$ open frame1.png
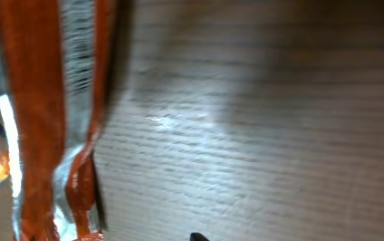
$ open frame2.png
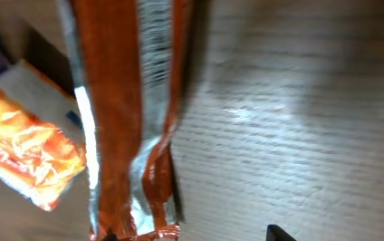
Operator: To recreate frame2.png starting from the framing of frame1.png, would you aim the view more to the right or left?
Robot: Left
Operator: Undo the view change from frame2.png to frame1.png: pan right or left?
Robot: Left
